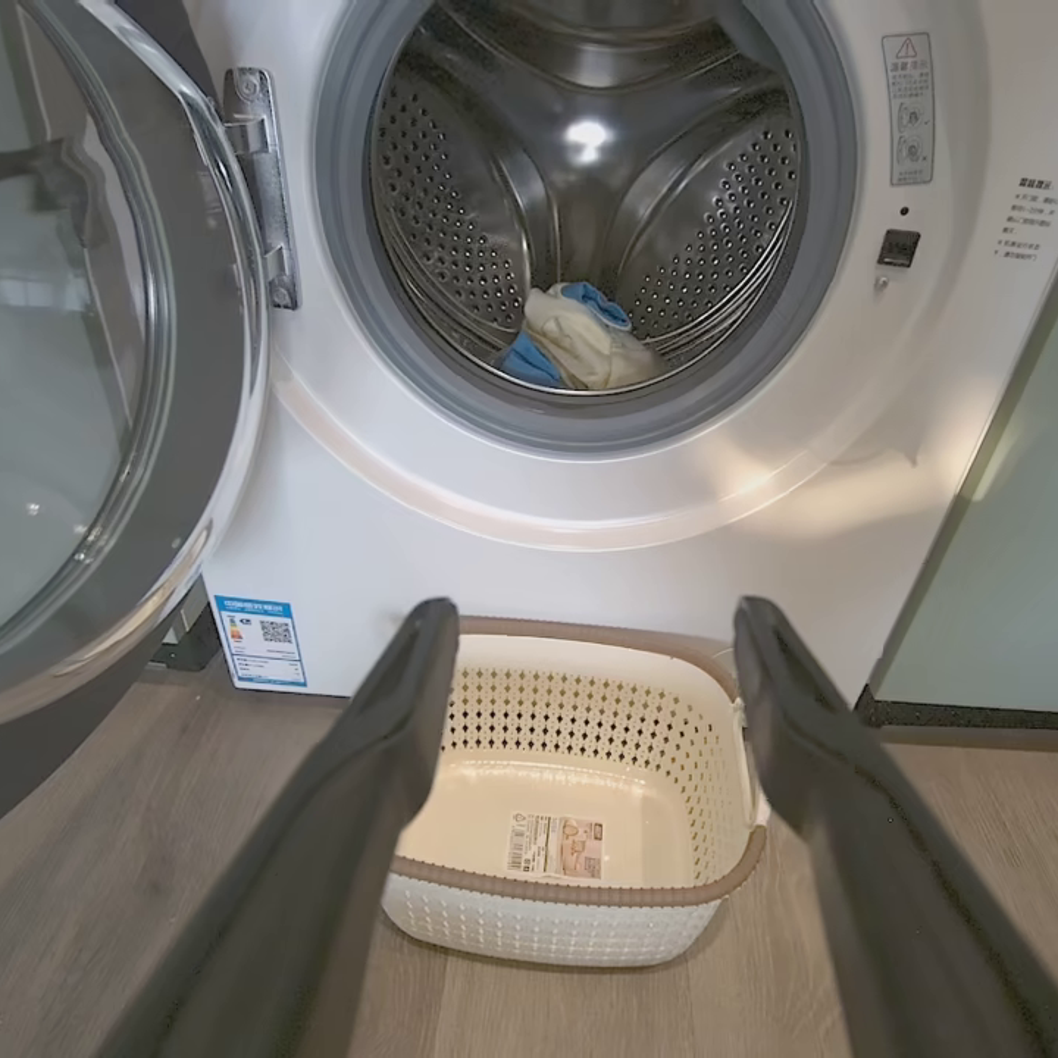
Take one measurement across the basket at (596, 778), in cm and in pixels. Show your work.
True span ~ 24.9 cm
Edge pixels: (550, 963), (632, 634)
Apparent span = sqrt((632 - 550)**2 + (963 - 634)**2) = 339 px
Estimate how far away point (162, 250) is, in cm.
32.7
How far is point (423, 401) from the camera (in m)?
0.519
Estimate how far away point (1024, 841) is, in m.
0.656
